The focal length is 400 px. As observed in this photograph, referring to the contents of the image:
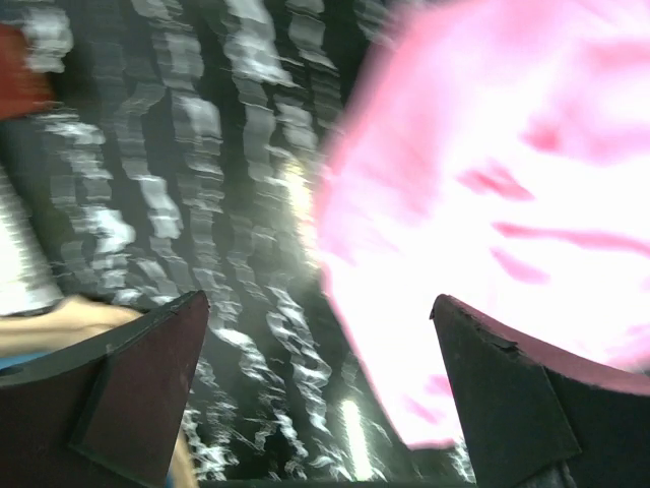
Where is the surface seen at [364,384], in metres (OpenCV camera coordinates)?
(0.034, 0.122, 0.352)

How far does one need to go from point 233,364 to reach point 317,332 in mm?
90

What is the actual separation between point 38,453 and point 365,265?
260 mm

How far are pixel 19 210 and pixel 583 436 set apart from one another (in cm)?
41.4

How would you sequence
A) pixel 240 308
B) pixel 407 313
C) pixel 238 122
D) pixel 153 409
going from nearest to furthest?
pixel 153 409 < pixel 238 122 < pixel 407 313 < pixel 240 308

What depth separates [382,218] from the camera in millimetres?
296

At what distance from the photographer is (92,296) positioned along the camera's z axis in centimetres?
36.3

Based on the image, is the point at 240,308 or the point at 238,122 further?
the point at 240,308

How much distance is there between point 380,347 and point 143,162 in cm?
24.3

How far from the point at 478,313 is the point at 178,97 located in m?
0.263

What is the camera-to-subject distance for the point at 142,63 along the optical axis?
0.929 ft

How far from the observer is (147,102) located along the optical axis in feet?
0.959

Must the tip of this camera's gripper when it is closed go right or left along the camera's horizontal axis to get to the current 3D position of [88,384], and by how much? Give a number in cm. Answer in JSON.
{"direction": "left", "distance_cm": 4.2}

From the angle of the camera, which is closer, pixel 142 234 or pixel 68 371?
pixel 68 371

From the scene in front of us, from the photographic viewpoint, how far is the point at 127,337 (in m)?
0.096

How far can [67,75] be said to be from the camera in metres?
0.295

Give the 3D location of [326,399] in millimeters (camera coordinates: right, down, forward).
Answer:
(0, 139, 364)

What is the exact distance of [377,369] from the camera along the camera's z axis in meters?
0.340

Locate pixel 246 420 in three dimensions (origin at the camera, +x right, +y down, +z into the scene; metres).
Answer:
(-0.079, 0.170, 0.389)

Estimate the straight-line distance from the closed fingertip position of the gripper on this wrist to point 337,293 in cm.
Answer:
17.6

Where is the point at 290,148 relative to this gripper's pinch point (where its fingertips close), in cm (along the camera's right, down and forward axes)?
(-2.4, -9.1, 14.0)

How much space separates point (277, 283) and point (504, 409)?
252 mm

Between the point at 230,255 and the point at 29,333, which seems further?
the point at 29,333

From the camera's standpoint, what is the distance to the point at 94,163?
0.316m

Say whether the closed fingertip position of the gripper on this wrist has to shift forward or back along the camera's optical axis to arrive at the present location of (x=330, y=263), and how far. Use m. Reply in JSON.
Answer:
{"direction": "forward", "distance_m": 0.166}

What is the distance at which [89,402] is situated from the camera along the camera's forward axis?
73mm

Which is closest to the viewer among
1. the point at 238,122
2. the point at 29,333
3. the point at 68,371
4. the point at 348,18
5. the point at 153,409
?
the point at 68,371
